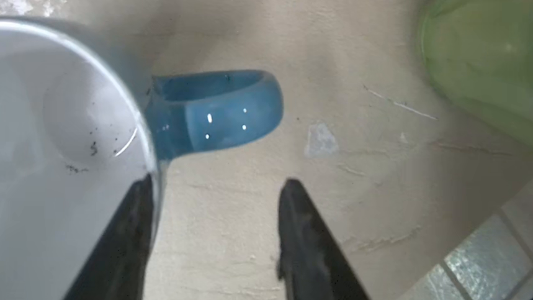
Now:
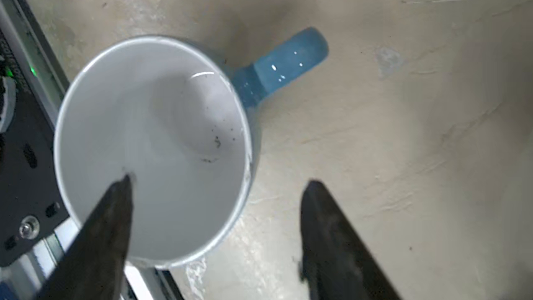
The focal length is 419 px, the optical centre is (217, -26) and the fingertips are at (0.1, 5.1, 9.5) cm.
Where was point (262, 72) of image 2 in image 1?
[193, 122]
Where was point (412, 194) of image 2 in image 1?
[280, 289]
